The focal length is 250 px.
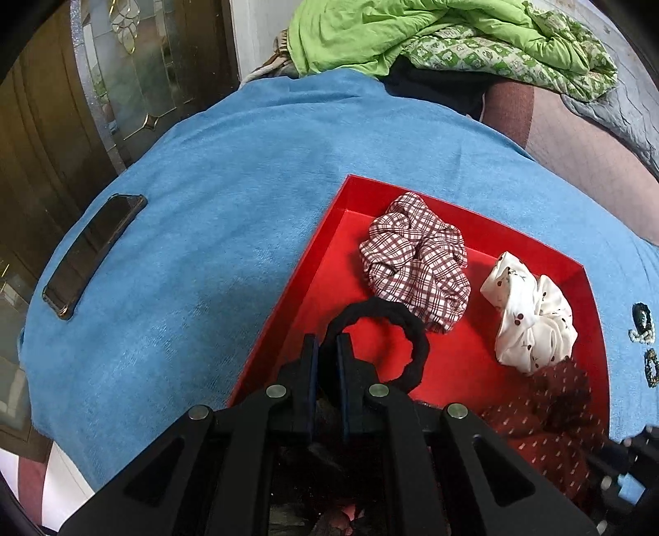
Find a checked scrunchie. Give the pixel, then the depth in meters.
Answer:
(416,259), 0.136 meters

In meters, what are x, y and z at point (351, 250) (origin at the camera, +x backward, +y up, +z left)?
(-0.174, 0.017, -0.016)

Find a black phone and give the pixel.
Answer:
(93, 254)

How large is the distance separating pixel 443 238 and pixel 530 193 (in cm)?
25.1

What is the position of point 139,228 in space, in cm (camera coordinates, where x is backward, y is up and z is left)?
(-19.5, 4.6, 18.4)

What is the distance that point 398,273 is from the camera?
0.133 m

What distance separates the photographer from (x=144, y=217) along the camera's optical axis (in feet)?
0.668

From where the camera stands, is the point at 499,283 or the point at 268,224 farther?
the point at 268,224

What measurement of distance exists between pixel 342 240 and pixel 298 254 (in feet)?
0.107

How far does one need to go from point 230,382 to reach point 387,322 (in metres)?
0.095

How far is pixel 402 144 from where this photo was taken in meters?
0.285

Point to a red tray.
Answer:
(329, 243)

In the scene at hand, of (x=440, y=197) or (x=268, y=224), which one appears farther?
(x=440, y=197)

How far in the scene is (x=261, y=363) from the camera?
107 millimetres

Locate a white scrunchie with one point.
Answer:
(531,313)

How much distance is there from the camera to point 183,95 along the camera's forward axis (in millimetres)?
580

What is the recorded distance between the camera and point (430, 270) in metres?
0.129

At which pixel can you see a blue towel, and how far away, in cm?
[231, 198], 21.5 cm

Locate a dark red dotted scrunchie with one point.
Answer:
[547, 429]

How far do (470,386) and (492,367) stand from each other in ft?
0.072

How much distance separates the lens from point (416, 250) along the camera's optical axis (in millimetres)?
143

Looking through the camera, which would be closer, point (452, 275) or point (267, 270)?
point (452, 275)

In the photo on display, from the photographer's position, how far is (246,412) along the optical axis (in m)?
0.067
